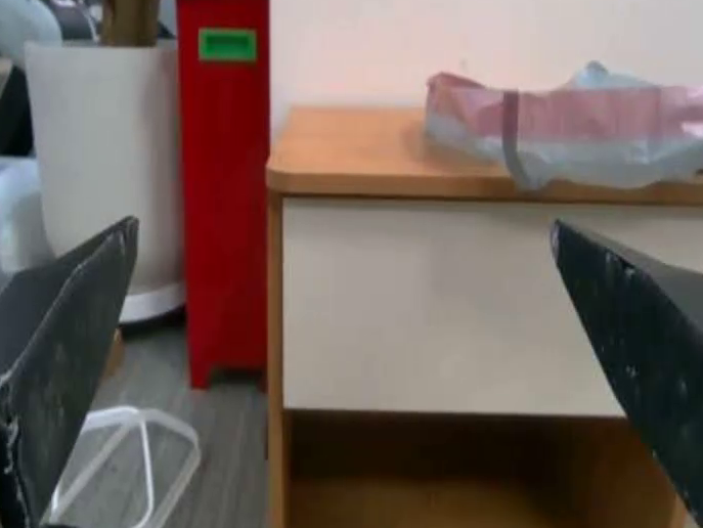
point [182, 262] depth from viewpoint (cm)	106
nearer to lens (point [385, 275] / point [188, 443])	point [385, 275]
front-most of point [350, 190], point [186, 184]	point [350, 190]
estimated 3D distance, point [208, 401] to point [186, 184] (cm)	31
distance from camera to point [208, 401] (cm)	94
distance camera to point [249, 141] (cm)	85
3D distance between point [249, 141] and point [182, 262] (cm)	33
